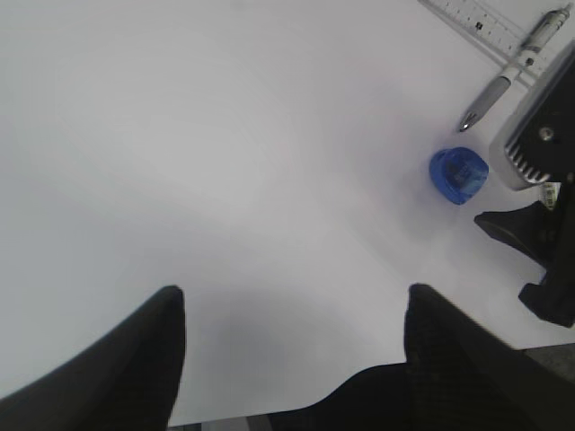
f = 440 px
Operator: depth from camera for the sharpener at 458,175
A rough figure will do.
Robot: About 32 centimetres.
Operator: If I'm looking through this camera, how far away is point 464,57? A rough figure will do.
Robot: About 34 centimetres.
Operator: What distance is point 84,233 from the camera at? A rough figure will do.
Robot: About 27 centimetres.
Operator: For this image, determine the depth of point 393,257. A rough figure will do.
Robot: About 32 centimetres.
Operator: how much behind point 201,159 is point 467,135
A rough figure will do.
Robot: About 5 centimetres.
